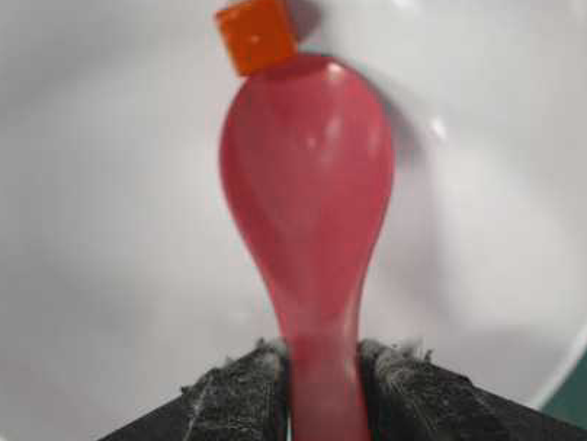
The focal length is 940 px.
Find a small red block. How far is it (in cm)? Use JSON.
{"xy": [254, 29], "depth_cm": 19.8}
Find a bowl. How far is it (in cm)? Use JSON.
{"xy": [28, 227], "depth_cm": 21.5}
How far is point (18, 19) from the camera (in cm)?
20.4
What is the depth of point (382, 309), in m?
0.221
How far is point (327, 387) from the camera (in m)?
0.156
